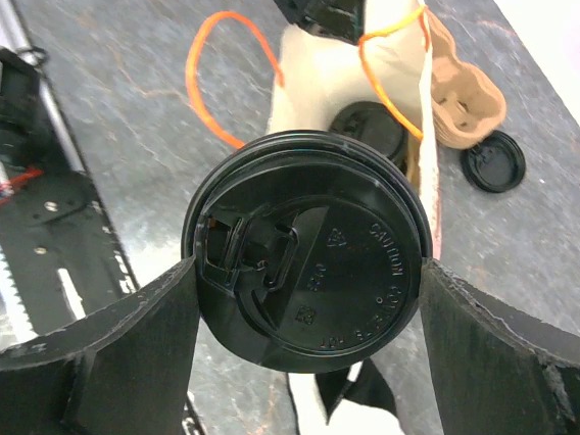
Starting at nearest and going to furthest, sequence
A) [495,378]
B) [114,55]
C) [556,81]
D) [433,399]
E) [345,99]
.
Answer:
[495,378] → [345,99] → [433,399] → [114,55] → [556,81]

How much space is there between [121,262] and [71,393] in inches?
19.64

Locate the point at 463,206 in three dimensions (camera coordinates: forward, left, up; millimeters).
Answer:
(615, -247, 15)

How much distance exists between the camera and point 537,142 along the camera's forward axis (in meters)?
0.662

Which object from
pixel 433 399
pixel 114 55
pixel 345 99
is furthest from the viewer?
pixel 114 55

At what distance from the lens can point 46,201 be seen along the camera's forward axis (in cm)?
53.8

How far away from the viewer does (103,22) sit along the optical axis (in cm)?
62.7

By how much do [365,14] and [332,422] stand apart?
41.0 centimetres

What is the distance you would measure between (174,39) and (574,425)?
67.2 cm

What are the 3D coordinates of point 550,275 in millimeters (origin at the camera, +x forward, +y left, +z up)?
(602, -370, -82)

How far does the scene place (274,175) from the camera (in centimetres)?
13.9

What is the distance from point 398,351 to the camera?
1.793 ft

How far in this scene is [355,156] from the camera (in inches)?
5.58

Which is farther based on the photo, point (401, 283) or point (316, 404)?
point (316, 404)

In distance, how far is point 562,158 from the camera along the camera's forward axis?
66.0 cm

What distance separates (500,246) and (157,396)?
1.963 feet

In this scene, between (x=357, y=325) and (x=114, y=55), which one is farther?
(x=114, y=55)

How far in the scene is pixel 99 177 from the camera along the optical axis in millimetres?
565

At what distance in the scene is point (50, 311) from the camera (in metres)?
0.509

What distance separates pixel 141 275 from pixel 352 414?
0.957ft

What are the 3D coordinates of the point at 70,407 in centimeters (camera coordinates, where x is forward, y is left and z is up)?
(6.9, 3.3, -2.9)

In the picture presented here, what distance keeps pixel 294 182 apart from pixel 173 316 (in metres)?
0.054
